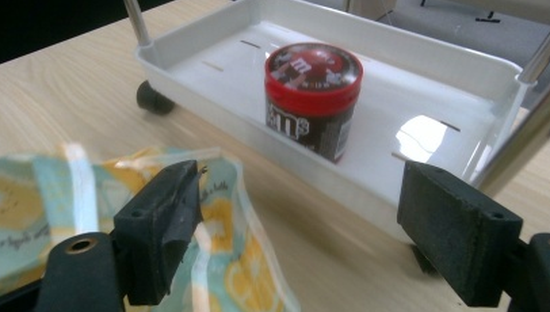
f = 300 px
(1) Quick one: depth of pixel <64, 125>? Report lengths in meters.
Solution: 0.332m
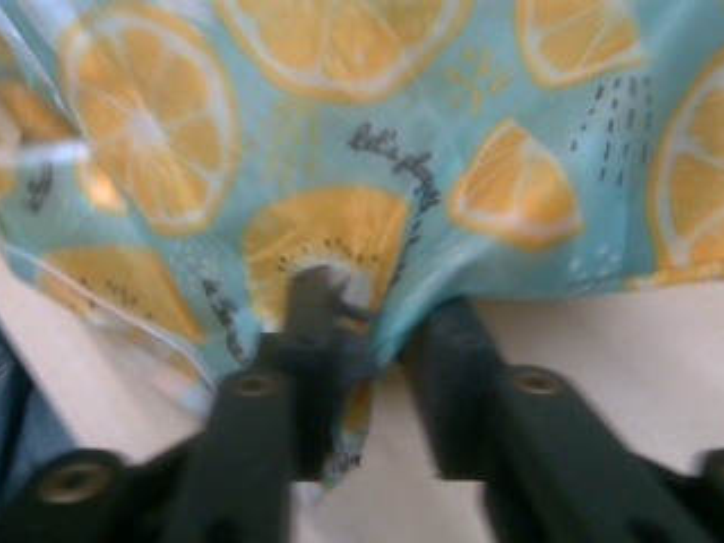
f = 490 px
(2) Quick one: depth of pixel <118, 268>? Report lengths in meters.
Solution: 0.135m
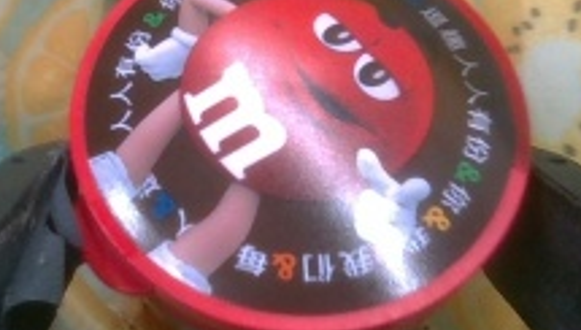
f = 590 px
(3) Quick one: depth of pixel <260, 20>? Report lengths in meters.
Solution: 0.085m
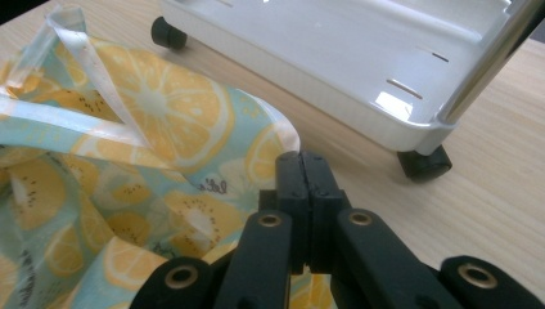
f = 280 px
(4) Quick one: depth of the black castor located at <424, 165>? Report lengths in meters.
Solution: 0.223m
